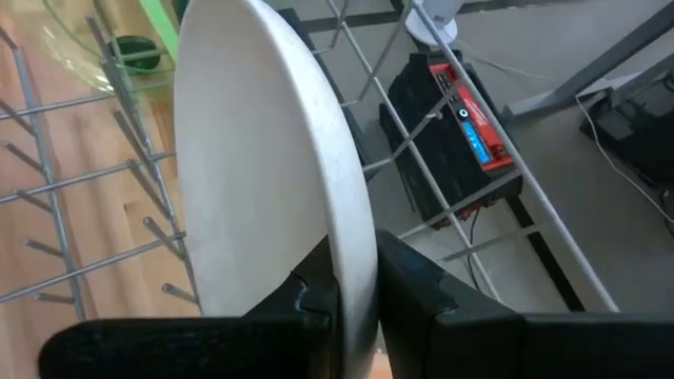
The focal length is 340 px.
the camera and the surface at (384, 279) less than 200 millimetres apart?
Yes.
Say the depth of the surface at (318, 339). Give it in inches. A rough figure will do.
2
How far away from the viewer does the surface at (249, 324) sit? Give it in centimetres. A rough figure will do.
4
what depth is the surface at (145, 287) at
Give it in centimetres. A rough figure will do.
26
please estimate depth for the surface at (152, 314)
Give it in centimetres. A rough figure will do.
26
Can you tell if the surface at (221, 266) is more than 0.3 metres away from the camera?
No.
